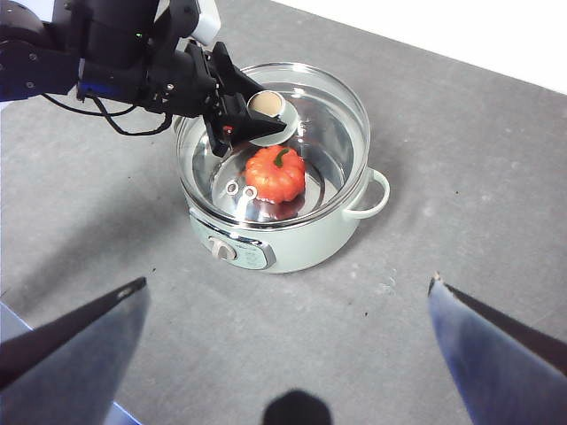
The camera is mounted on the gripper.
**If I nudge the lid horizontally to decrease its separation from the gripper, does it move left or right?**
left

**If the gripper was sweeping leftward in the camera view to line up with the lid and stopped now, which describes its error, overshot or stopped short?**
overshot

